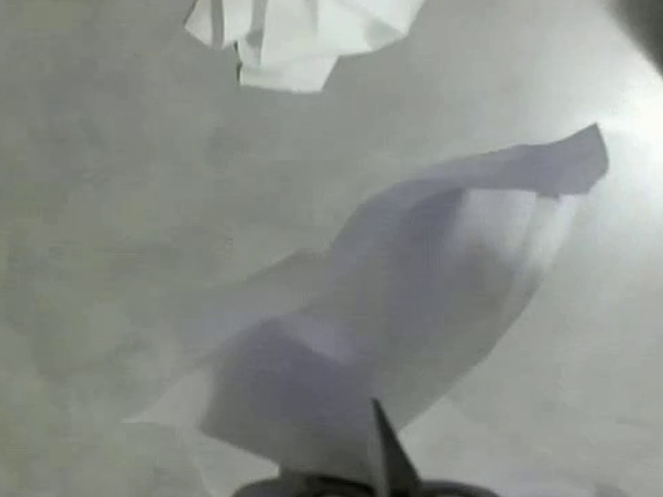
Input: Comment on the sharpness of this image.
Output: Soft and somewhat blurry.
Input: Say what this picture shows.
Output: It shows two crumpled, pale, tissue-like sheets over a plain grey surface, with dark gripper parts at the bottom edge.
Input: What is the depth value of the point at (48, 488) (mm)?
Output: roughly 632 mm
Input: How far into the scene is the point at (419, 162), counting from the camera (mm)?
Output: roughly 518 mm
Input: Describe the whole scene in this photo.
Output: A thin, crumpled sheet that looks like tissue or paper stretches across the middle of the view, pale with lavender-grey shading, above a plain grey surface. Another crumpled white piece is at the top edge, and dark parts of the gripper show at the bottom. A bright glare falls on the surface at the right.
